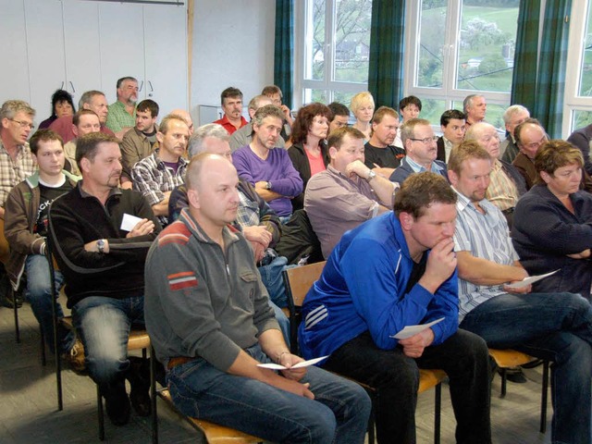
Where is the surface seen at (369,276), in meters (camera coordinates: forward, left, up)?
(2.12, -0.25, -0.18)

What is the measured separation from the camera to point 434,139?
152 inches

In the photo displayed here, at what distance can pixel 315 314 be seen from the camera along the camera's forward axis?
2.32 meters

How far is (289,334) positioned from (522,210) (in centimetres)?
127

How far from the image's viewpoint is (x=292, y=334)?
2496 mm

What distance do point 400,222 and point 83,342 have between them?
133 centimetres

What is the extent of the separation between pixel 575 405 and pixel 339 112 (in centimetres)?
331

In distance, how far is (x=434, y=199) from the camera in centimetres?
216

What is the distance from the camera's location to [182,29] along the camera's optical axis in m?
8.14

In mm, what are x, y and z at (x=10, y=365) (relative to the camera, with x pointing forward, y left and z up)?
(3289, 1491, -752)

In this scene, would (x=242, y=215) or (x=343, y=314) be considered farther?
(x=242, y=215)

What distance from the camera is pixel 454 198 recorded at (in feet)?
7.26

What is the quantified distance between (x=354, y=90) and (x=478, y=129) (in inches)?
176

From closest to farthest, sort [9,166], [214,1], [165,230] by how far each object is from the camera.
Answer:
[165,230]
[9,166]
[214,1]

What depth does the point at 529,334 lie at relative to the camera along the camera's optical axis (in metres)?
2.55

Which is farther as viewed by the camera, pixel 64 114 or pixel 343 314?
pixel 64 114

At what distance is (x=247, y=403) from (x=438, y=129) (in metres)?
5.88

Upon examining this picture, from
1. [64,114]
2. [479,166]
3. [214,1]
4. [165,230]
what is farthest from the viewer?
[214,1]

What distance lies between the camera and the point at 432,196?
2160 millimetres

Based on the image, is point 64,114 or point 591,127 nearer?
point 591,127

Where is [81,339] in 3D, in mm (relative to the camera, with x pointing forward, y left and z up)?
(2527, 860, -474)

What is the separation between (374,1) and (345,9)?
98 cm

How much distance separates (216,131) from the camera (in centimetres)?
323
